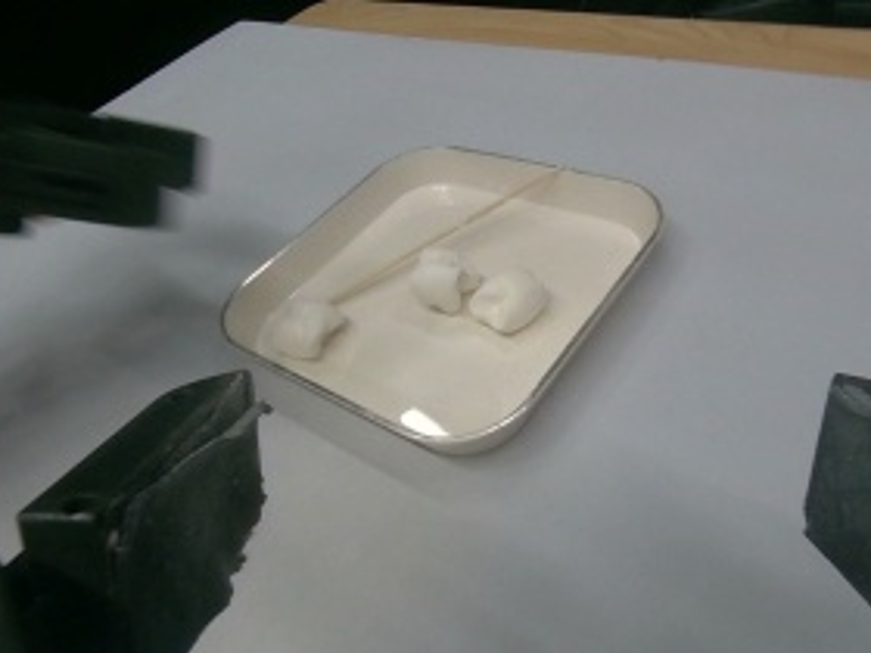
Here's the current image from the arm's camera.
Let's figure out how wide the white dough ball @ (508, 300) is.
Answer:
approximately 0.025 meters
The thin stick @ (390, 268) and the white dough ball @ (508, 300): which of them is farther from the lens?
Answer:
the thin stick
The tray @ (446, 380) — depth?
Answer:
approximately 0.256 meters
